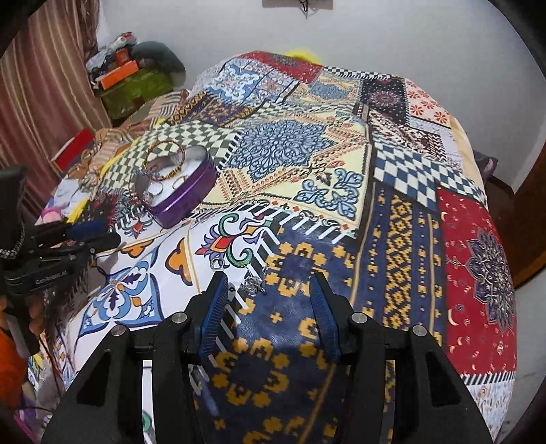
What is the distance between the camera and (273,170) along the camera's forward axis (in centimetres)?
21.9

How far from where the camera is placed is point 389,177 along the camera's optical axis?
7.02 inches

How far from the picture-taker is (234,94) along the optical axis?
0.429m

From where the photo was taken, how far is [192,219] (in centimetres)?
20.5

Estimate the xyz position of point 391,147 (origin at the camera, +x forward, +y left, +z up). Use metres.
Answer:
(0.211, -0.152, 0.096)

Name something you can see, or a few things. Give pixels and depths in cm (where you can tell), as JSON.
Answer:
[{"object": "tin", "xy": [177, 202], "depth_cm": 19.9}, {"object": "ring", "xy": [216, 263]}]

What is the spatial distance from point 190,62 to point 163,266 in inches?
66.55

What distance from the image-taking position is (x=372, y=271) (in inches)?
5.12

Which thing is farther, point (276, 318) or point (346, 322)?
point (276, 318)

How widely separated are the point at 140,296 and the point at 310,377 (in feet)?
0.410

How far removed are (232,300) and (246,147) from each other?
0.195 m

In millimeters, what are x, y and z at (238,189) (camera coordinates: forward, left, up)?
(219, 29, 38)

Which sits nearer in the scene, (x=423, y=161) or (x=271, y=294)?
(x=271, y=294)

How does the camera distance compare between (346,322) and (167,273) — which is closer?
(346,322)

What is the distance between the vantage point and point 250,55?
49.7 centimetres

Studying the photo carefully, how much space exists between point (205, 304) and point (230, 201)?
0.431ft

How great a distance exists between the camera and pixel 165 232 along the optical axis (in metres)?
0.206

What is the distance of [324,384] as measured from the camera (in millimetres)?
83
